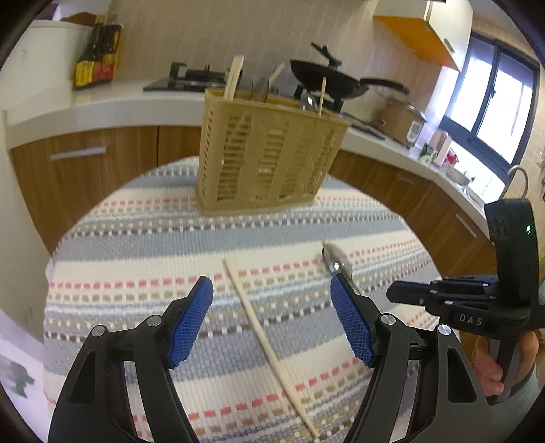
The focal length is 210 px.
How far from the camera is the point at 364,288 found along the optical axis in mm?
237

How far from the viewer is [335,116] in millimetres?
272

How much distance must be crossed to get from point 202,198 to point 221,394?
0.217 meters

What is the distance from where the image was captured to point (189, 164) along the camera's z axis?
1.098 ft

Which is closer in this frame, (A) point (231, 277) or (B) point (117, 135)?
(A) point (231, 277)

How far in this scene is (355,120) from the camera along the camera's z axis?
3.132 ft

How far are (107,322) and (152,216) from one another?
0.464 ft

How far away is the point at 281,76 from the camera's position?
0.788m

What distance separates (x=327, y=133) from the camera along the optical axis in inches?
9.51

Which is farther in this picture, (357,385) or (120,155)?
(120,155)

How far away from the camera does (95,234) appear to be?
0.183m

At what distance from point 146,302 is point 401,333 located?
192mm

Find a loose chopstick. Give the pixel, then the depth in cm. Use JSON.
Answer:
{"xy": [267, 345], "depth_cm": 16.0}

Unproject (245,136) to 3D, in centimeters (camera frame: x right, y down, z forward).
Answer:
(-2.8, -9.1, 20.1)

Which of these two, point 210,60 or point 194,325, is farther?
point 210,60

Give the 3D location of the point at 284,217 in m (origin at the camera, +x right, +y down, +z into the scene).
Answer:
(0.018, -0.012, 0.296)

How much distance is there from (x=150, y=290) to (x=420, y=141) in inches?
63.17

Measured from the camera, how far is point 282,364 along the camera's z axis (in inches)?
5.94
